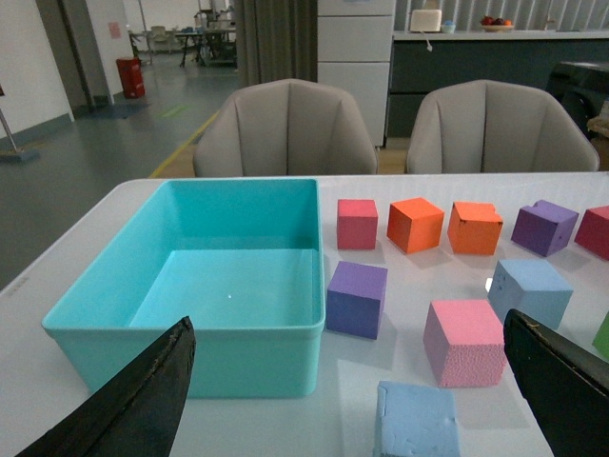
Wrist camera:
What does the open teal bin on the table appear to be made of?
It appears to be made of smooth, rigid plastic.

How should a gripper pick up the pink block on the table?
It should close gently on two opposite sides of the block and lift it straight up.

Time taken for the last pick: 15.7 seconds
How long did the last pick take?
The last pick took 15.7 seconds.

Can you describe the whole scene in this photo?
An empty teal bin sits on a pale table, with blocks in red, orange, purple, pink, blue and green scattered to its right. Two grey padded chairs stand behind the table, and dark gripper fingers reach in from the bottom corners. Farther back are cabinets with a counter and an open room with a grey floor.

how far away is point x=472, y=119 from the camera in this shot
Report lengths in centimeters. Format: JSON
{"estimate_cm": 103.7}

